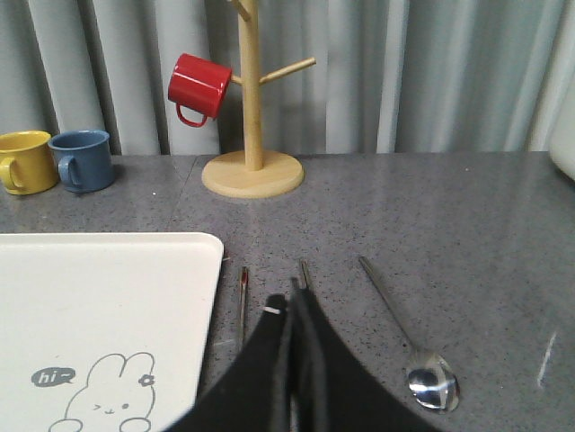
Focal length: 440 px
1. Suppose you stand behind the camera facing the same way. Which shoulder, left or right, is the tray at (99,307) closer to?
Left
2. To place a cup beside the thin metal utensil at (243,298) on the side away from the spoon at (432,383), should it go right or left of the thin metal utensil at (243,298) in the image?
Left
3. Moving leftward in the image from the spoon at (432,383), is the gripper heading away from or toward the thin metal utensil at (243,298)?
Toward
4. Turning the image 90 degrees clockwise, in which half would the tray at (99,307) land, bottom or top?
Top
